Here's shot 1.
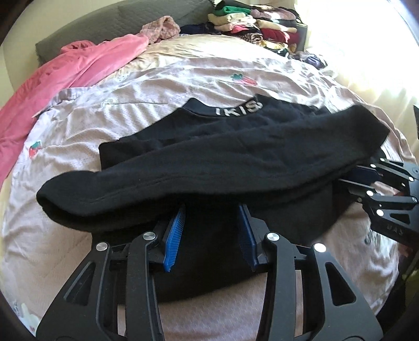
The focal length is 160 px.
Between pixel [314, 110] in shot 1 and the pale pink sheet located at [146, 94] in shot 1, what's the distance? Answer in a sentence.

The segment joining pixel [314, 110] in shot 1 and the pale pink sheet located at [146, 94] in shot 1 has a length of 33.1 cm.

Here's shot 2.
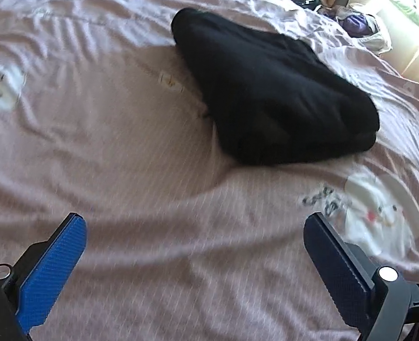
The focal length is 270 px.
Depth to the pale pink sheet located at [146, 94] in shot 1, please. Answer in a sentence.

Relative to the camera, the pale pink sheet located at [146, 94] in shot 1 sits at a depth of 27.9 cm.

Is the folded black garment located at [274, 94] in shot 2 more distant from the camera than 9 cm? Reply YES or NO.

YES

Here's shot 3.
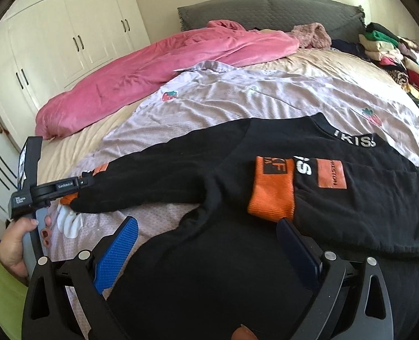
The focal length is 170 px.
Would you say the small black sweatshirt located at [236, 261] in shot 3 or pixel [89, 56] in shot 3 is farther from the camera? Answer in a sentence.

Between the small black sweatshirt located at [236, 261] in shot 3 and pixel [89, 56] in shot 3, the more distant from the lens is pixel [89, 56] in shot 3.

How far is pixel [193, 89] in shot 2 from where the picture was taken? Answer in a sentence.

Pixel [193, 89] in shot 2 appears at a camera distance of 29.8 cm.

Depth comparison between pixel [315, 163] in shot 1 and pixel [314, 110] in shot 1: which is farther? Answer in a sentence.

Depth comparison of pixel [315, 163] in shot 1 and pixel [314, 110] in shot 1: the farther is pixel [314, 110] in shot 1.

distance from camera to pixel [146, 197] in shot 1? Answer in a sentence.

Pixel [146, 197] in shot 1 is at a depth of 9.8 cm.

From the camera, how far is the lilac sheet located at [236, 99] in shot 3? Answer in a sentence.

The camera is separated from the lilac sheet located at [236, 99] in shot 3 by 36.2 cm.

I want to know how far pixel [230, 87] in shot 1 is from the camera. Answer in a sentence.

The distance from the camera to pixel [230, 87] in shot 1 is 31.0 cm.

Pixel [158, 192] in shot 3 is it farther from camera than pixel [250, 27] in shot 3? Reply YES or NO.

NO

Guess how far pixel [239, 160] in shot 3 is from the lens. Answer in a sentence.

The camera is separated from pixel [239, 160] in shot 3 by 22.7 cm.

